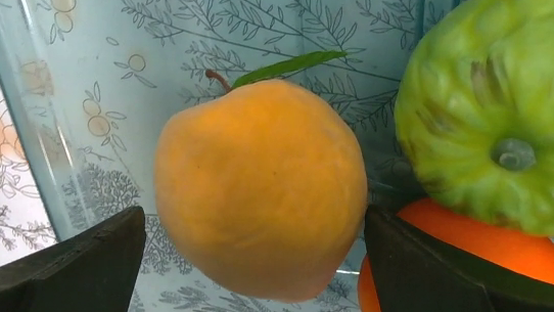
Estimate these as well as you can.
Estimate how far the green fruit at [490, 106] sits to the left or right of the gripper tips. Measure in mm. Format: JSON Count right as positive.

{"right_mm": 55}

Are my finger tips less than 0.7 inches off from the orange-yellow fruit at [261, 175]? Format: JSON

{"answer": false}

